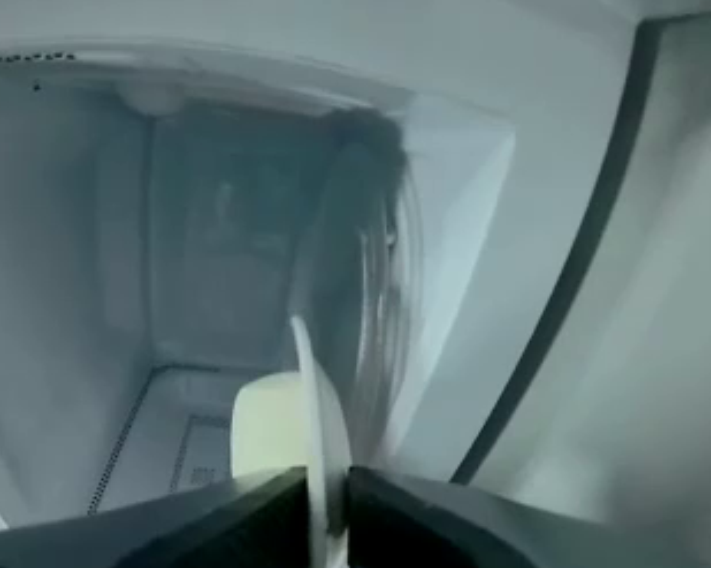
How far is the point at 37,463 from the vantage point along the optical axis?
0.153 m

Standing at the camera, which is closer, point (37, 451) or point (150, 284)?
point (37, 451)

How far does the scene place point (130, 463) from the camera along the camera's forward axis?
24.6cm

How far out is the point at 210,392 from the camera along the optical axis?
0.357m

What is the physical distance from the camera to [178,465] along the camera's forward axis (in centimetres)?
27.6

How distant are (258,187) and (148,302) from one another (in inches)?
6.71

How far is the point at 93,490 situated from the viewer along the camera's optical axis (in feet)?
0.660

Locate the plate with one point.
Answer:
[320,467]

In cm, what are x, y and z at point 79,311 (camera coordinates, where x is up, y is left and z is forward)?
(-1.9, 21.4, 22.4)

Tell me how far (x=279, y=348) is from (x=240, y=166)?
21.1 cm

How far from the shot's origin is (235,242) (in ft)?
1.148

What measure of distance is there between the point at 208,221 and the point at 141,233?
67 millimetres

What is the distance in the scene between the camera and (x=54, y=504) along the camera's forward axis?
15.5cm

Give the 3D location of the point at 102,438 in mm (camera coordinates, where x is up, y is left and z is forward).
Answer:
(-130, 214, 236)

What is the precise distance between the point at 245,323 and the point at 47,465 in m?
0.246

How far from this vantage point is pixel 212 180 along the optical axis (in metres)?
0.320
